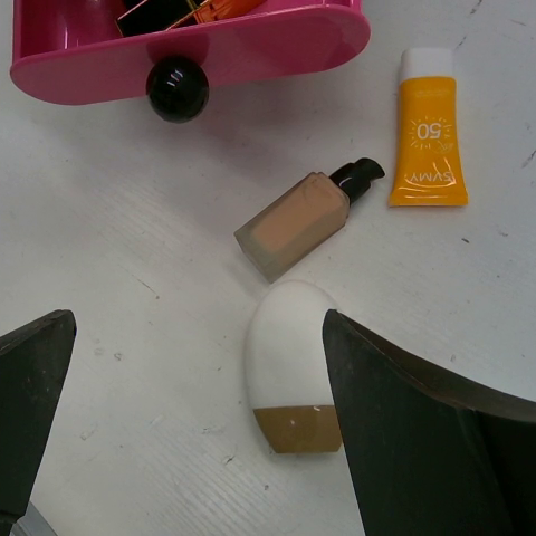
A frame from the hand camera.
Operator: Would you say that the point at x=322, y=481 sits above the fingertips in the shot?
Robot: no
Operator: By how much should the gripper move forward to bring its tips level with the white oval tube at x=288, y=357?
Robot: approx. 1.5 in
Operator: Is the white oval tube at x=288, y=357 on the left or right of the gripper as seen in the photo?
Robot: right
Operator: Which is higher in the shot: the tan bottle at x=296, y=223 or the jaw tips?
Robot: the tan bottle at x=296, y=223
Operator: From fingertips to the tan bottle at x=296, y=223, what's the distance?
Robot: approx. 5.4 in
